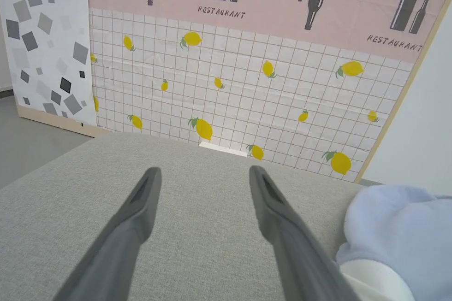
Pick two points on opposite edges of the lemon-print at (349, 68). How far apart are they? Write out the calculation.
Actual span: about 8.1 cm
Opposite edges: (338, 69), (362, 68)
Span in pixels = sqrt((362 - 338)^2 + (69 - 68)^2) = 24 px
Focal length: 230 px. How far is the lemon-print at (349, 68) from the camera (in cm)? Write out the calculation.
Distance from the camera = focal length * actual span / span in pixels = 230 * 8.1 / 24 = 77.6 cm
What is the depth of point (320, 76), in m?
0.81
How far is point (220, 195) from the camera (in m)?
0.35
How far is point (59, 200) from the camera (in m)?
0.31
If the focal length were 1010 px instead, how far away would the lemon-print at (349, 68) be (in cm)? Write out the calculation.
Distance from the camera = focal length * actual span / span in pixels = 1010 * 8.1 / 24 = 340.9 cm
